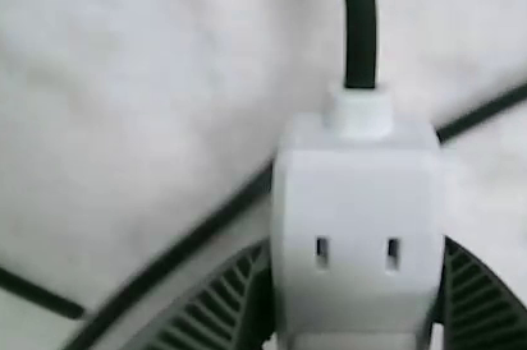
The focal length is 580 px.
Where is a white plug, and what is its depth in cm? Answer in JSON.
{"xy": [354, 339], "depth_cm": 10.7}
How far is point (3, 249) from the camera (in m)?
0.144
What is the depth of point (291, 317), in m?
0.108
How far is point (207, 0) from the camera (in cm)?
12.2
